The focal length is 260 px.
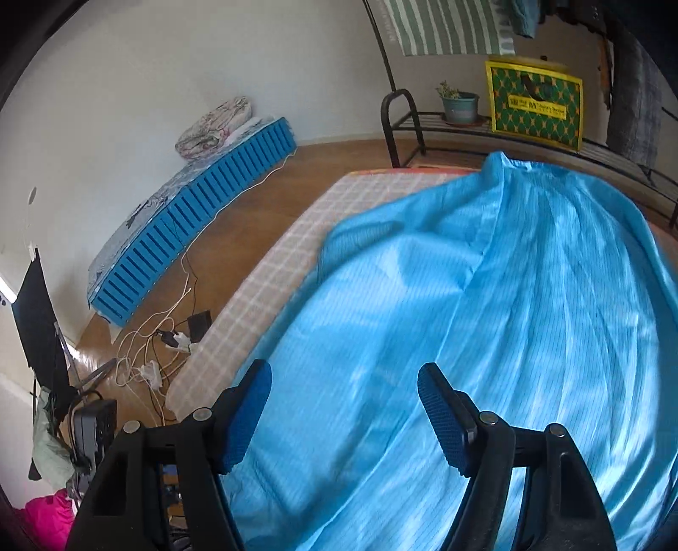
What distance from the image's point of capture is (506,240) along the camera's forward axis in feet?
0.96

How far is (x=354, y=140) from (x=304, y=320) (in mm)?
1692

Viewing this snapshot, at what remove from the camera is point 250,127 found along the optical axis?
1712mm

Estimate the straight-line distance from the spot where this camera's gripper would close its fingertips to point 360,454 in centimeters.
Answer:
13.7

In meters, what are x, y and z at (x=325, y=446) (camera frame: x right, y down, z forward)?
(-0.014, 0.146, 0.220)

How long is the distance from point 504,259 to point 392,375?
199 millimetres

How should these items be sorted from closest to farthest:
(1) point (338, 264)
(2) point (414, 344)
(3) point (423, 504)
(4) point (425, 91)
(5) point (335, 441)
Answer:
(3) point (423, 504) < (5) point (335, 441) < (2) point (414, 344) < (1) point (338, 264) < (4) point (425, 91)

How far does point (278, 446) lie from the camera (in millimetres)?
227

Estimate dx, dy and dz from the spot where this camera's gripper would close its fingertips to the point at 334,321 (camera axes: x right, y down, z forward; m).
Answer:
(-0.008, -0.006, 0.166)

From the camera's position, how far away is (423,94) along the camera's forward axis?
99.7 cm

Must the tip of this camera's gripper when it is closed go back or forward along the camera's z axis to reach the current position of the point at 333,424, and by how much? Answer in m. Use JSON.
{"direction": "forward", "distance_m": 0.103}

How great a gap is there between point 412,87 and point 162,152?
2.19 metres

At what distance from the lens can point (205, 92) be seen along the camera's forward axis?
1.69 metres

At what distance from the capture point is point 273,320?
0.39 m

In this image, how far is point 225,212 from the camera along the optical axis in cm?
149.2

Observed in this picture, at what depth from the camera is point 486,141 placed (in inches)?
40.45

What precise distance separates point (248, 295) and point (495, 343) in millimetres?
395

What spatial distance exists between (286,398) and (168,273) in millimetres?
1434

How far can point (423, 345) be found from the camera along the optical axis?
0.26 meters

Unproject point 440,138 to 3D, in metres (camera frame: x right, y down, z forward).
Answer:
(0.552, -0.853, 1.175)

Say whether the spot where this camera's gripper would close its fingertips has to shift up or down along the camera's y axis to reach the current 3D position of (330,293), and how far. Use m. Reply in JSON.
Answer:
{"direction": "up", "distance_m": 0.037}

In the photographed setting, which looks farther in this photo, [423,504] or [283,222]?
[283,222]

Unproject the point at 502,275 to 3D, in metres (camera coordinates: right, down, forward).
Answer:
(0.191, -0.022, 0.266)

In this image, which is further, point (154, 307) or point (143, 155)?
point (143, 155)

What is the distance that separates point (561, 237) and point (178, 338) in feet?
3.49

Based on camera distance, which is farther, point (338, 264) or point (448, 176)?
point (448, 176)

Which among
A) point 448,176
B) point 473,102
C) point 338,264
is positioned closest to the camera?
point 338,264
